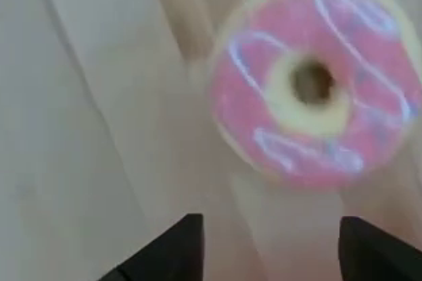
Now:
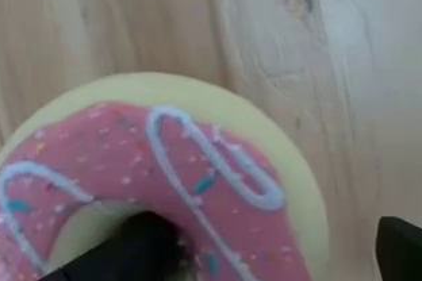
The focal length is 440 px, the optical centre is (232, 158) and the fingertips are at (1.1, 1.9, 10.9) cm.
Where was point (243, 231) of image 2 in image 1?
[377, 49]
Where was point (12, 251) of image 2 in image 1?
[245, 85]
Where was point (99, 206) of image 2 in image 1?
[290, 51]
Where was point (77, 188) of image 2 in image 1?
[279, 42]
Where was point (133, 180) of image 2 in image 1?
[309, 32]
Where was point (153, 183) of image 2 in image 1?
[320, 32]
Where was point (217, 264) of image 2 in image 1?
[361, 75]
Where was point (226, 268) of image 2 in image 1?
[368, 76]
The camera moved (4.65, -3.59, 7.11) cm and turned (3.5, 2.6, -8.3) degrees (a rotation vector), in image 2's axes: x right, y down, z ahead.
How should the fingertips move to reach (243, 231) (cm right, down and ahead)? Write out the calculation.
Match in image 1: (377, 49)
Lens distortion: small
With the camera's turn undone = (377, 49) rotated by (-3.5, -2.6, 8.3) degrees = (366, 98)
Disparity in y = 98 - 231 = -133 px
Pixels from centre = 98 - 158 = -60 px
Depth = (focal length · move down - pixels from centre · move ahead) / disparity = (440 · (-3.59) - (-60) · 7.11) / (-133) = (-1579.6 - (-426.6)) / (-133) = -1153 / (-133) = 8.7 cm
Right of the camera = (x - centre x) · depth / focal length = (243 - 232) · 8.7 / 440 = 0.2 cm
Down from the camera = (y - centre y) · depth / focal length = (231 - 158) · 8.7 / 440 = 1.4 cm
Offset = (right, down, depth) - fingertips = (0.2, 1.4, 8.7) - (1.1, 1.9, 10.9) = (-0.9, -0.5, -2.2) cm
Would the fingertips close on that exact spot? maybe
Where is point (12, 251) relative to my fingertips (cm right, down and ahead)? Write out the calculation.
Match in image 1: (245, 85)
Lens distortion: small
With the camera's turn undone = (245, 85) rotated by (-3.5, -2.6, 8.3) degrees = (233, 114)
Disparity in x = 233 - 12 = 221 px
Pixels from centre = 233 - 232 = 1 px
Depth = (focal length · move right - pixels from centre · move ahead) / disparity = (440 · 4.65 - 1 · 7.11) / 221 = (2046 - 7.11) / 221 = 2038.89 / 221 = 9.2 cm
Right of the camera = (x - centre x) · depth / focal length = (12 - 232) · 9.2 / 440 = -4.6 cm
Down from the camera = (y - centre y) · depth / focal length = (251 - 158) · 9.2 / 440 = 1.9 cm
Offset = (right, down, depth) - fingertips = (-4.6, 1.9, 9.2) - (1.1, 1.9, 10.9) = (-5.7, 0.0, -1.7) cm
Would the fingertips close on that exact spot? no
